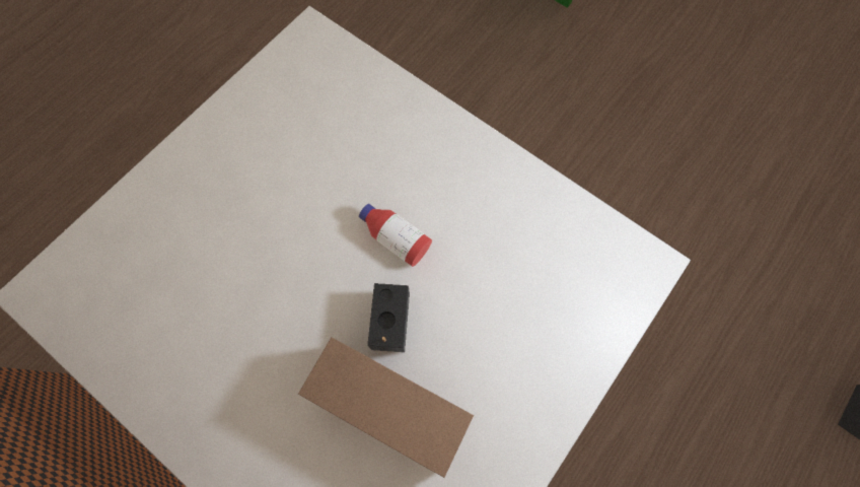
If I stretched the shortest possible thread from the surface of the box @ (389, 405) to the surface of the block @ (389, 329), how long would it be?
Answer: 15 millimetres
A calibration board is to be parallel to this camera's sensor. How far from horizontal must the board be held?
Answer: 19°
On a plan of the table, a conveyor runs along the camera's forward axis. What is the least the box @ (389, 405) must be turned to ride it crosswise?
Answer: 28°
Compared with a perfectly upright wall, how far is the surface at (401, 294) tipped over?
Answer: 90°
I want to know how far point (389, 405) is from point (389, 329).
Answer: 114 millimetres
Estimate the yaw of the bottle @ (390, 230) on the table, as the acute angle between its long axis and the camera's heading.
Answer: 55°
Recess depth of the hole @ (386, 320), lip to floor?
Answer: 15 millimetres
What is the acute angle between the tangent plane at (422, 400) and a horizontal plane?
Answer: 0°
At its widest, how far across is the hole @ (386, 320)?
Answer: 27 millimetres
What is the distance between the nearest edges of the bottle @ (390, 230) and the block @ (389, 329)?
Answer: 41 millimetres
